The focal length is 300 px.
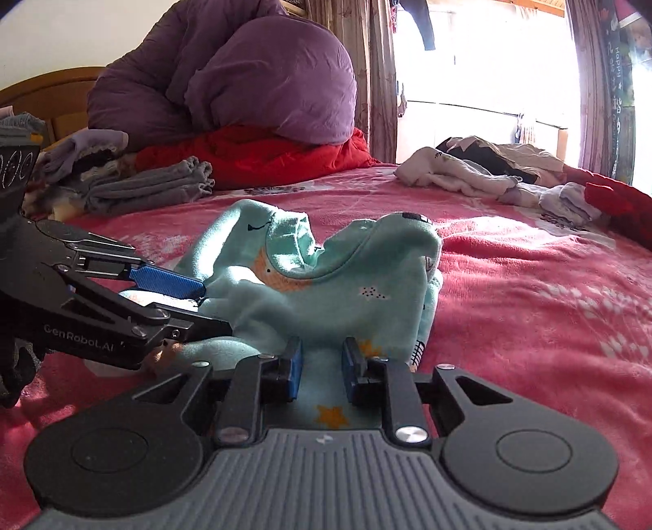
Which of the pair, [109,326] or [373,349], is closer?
[109,326]

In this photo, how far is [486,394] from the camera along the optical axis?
7.3 cm

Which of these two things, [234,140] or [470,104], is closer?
[234,140]

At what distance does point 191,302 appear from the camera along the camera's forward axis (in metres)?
0.211

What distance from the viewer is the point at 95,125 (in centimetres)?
61.7

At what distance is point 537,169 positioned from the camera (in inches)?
30.02

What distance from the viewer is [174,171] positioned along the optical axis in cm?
49.5

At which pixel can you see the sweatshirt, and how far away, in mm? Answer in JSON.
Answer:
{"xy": [346, 294], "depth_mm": 180}

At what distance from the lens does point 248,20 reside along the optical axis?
59.1 centimetres

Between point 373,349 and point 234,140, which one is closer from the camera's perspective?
point 373,349

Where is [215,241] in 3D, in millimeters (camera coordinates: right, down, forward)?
(-89, -28, 245)

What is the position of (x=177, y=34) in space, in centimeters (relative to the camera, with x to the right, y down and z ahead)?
(-42.1, -70.7, 60.3)

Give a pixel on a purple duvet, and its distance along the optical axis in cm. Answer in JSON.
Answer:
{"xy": [245, 82], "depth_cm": 55.5}

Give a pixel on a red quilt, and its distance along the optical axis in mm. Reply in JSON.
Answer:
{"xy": [265, 159], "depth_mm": 641}

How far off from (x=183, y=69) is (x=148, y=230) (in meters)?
0.601

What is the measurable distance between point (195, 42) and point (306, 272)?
2.700 ft

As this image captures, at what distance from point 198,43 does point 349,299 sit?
0.855 m

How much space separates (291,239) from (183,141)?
0.656 meters

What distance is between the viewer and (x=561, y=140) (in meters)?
2.282

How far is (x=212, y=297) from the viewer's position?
212 millimetres
